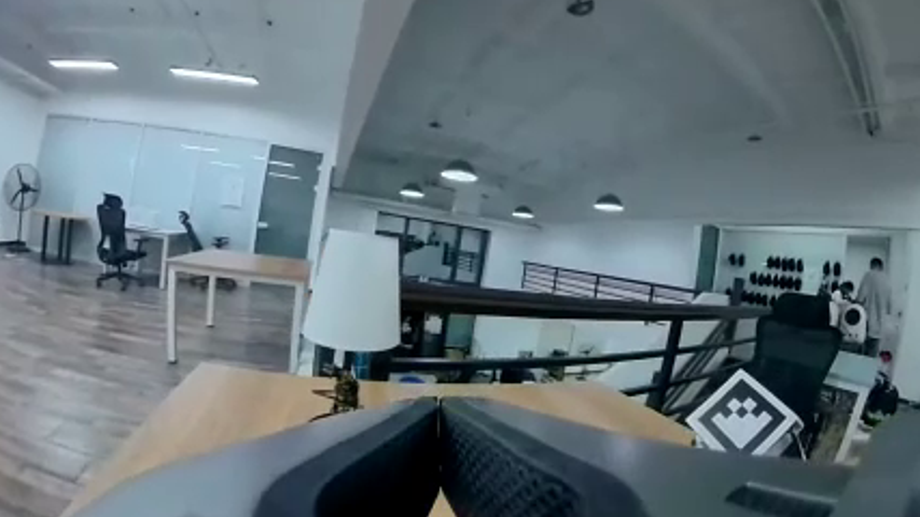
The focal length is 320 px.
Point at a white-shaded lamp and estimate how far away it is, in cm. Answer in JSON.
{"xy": [354, 300], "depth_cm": 45.5}
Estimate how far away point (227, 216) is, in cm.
446.7
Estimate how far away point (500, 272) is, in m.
8.303
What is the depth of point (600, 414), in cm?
74.0
